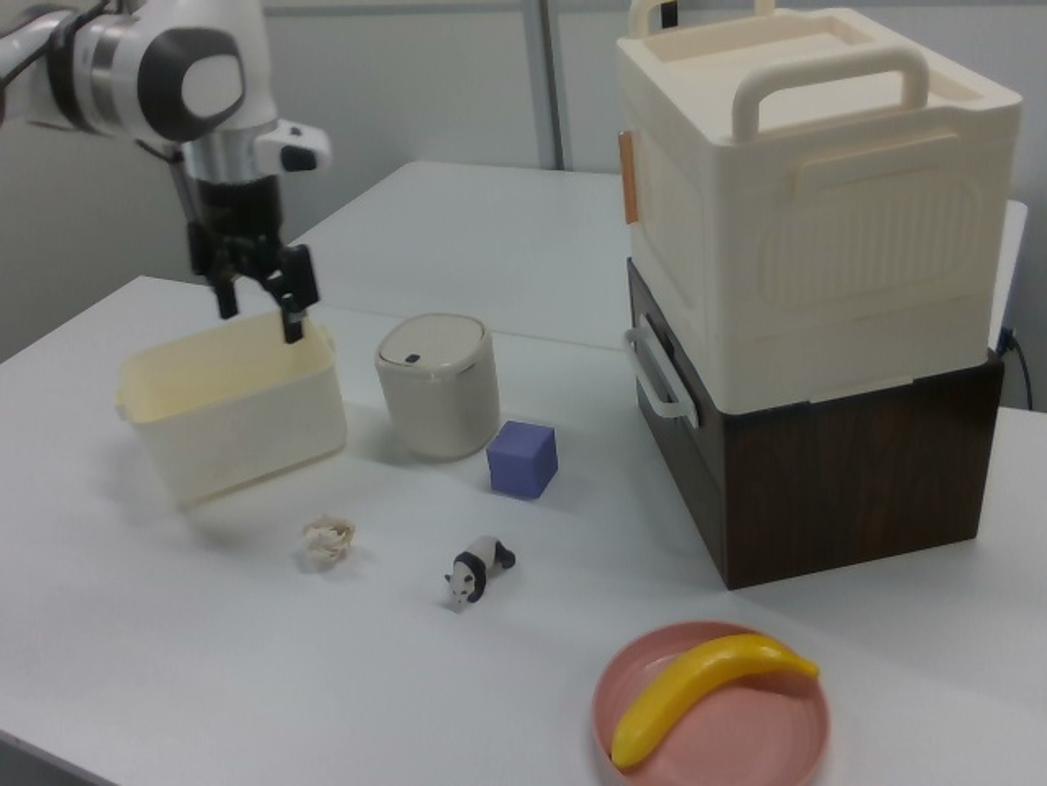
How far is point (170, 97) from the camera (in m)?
0.774
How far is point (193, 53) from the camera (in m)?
0.779
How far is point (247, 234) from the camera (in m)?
0.931
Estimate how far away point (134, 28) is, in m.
0.773
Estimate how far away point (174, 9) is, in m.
0.792
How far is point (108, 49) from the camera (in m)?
0.768
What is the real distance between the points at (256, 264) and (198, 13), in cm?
23.8
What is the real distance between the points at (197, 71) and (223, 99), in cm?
3.6
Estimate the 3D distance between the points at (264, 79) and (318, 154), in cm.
7.9
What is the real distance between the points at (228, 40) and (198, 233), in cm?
23.0
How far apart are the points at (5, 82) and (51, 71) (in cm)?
3.6
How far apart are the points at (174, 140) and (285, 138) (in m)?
0.118
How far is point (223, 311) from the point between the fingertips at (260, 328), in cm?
4.6
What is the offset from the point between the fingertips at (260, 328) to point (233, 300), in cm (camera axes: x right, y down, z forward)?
-3.3, -3.0, 1.6
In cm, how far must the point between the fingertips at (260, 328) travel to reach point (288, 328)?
5.2
